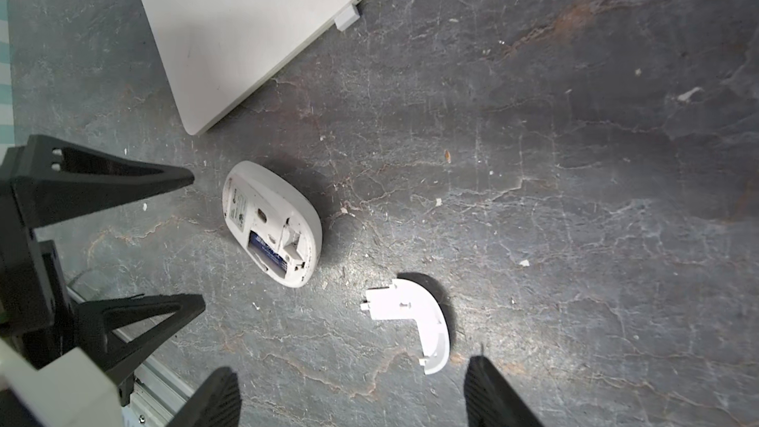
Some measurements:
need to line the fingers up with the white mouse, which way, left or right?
left
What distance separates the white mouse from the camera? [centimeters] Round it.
approx. 24 cm
